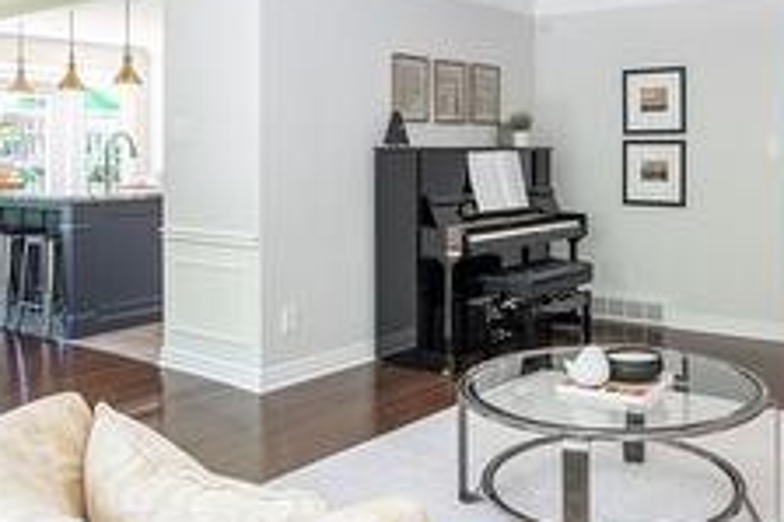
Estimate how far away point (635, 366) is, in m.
2.850
